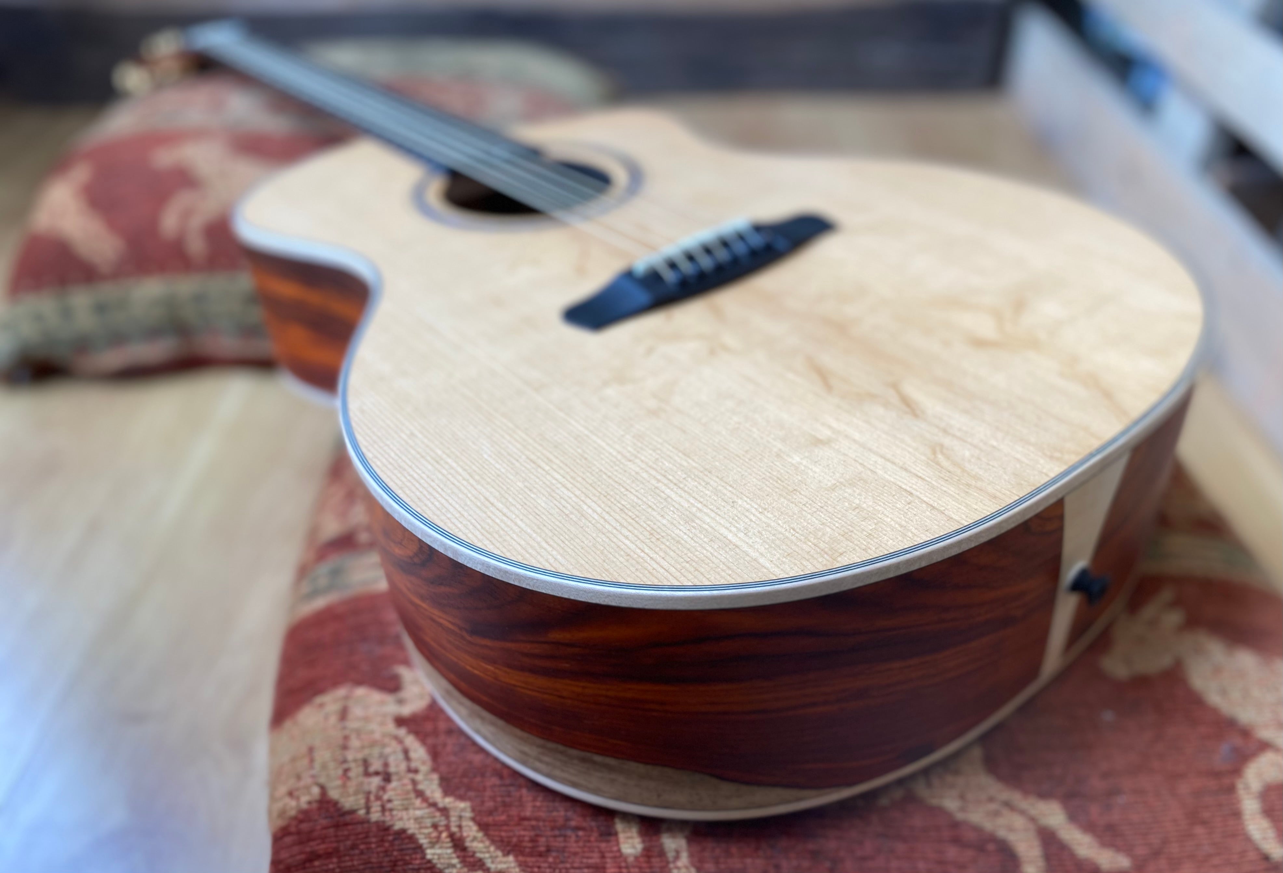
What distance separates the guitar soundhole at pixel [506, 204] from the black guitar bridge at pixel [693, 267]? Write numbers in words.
Twenty-five centimetres.
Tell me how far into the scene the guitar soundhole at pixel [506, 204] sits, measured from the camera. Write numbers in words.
Eighty-five centimetres.
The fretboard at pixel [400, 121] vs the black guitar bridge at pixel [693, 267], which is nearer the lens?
The black guitar bridge.
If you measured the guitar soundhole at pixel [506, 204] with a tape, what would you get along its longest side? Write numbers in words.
Eleven centimetres.
